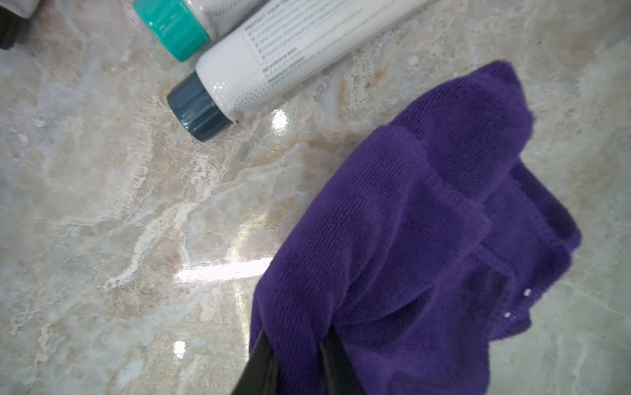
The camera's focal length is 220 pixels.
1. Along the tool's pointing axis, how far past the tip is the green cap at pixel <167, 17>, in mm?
57
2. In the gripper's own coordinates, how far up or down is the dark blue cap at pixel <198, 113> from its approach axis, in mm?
up: 74
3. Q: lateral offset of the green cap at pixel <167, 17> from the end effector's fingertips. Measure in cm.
left: 6.1
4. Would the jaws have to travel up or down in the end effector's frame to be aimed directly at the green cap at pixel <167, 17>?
up
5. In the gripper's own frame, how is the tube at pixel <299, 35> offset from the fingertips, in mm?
left: 4, up: 105, forward: 62
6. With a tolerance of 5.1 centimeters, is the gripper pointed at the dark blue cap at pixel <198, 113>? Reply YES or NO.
NO
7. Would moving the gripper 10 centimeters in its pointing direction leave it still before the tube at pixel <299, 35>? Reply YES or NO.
NO
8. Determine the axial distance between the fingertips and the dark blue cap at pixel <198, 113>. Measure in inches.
1.9
